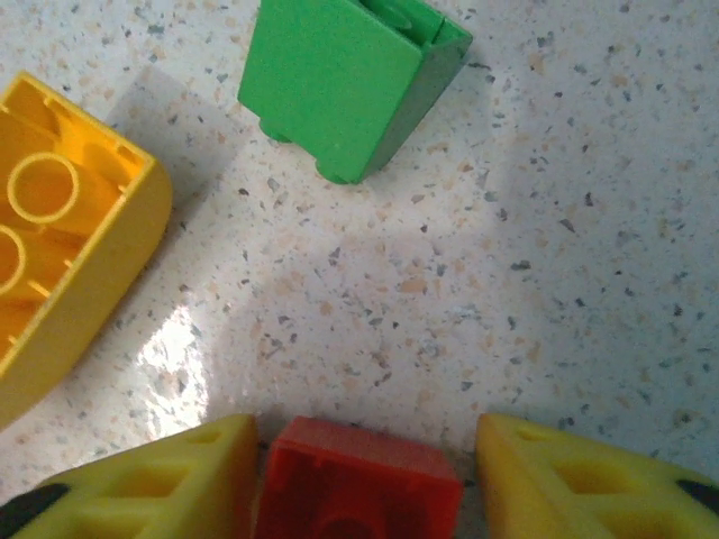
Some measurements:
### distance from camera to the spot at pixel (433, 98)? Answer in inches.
3.8 inches or so.

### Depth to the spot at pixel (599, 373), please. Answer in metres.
It's roughly 0.096 metres from the lens.

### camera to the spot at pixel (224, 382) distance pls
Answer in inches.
It's about 3.8 inches away.

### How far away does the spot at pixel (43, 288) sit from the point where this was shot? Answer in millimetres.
The depth is 81 millimetres.

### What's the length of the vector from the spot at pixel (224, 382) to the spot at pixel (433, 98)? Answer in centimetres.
Estimated: 7.8 centimetres.

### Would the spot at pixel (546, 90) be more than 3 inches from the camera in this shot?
yes

